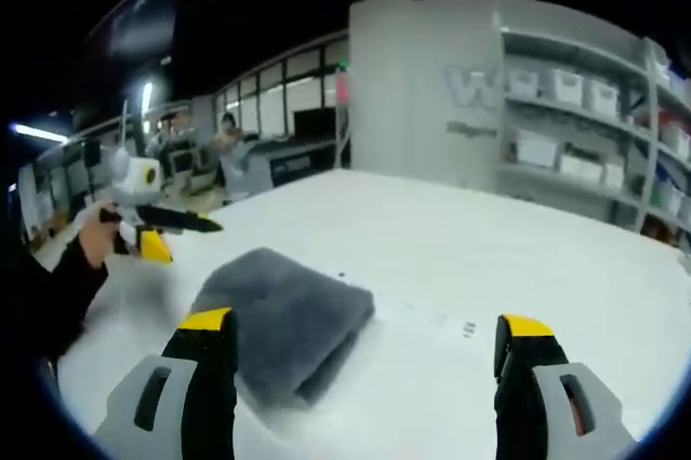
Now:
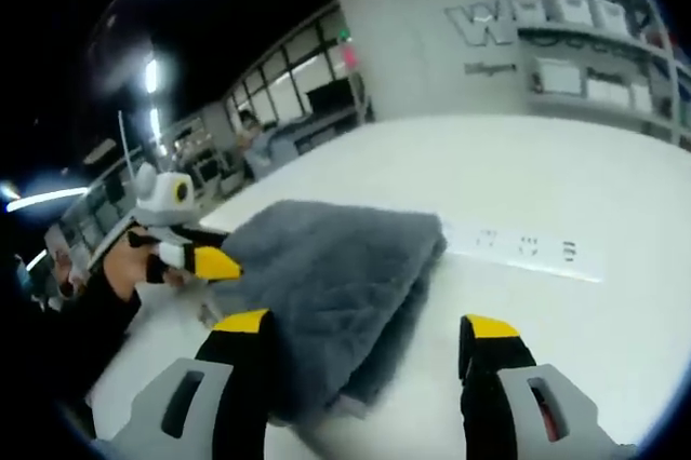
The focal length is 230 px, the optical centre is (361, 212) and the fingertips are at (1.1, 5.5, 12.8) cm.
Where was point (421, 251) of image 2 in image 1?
[354, 316]
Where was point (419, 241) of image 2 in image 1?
[354, 310]
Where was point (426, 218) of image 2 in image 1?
[364, 293]
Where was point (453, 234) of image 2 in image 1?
[383, 302]
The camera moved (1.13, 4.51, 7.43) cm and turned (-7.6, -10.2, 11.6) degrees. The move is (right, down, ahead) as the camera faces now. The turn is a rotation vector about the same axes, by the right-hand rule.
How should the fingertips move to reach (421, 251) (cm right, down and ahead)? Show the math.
In image 1: (354, 316)
Lens distortion: too large to triangulate
Depth ≈ 14.7 cm
Right of the camera ≈ 4.0 cm
Down from the camera ≈ 2.6 cm
Offset = (right, down, depth) - fingertips = (4.0, 2.6, 14.7) - (1.1, 5.5, 12.8) = (2.9, -2.9, 1.9) cm
Would the fingertips close on that exact spot? no
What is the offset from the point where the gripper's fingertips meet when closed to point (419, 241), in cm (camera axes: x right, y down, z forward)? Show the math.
In image 1: (354, 310)
Lens distortion: too large to triangulate
Depth ≈ 15.2 cm
Right of the camera = (x - centre x) · depth / focal length = (419 - 361) · 15.2 / 230 = 3.8 cm
Down from the camera = (y - centre y) · depth / focal length = (241 - 212) · 15.2 / 230 = 1.9 cm
Offset = (right, down, depth) - fingertips = (3.8, 1.9, 15.2) - (1.1, 5.5, 12.8) = (2.7, -3.6, 2.4) cm
Would the fingertips close on that exact spot? no
